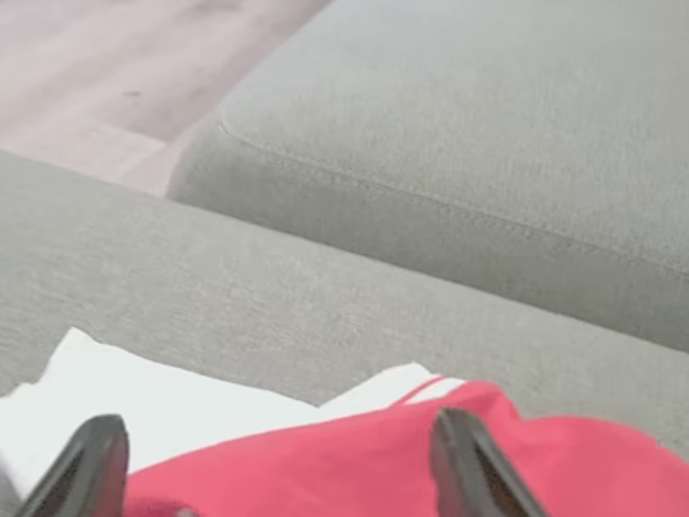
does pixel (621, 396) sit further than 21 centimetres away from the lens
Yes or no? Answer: yes
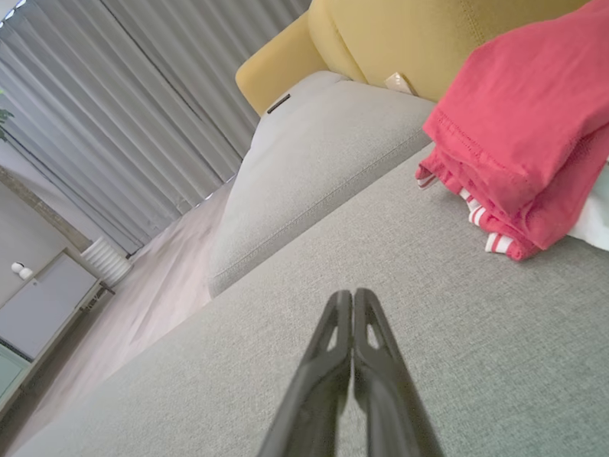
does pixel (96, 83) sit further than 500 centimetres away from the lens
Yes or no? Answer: no
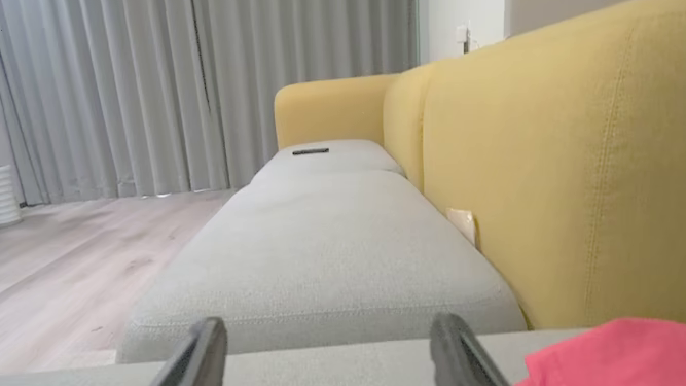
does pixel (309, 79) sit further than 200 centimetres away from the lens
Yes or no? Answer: yes
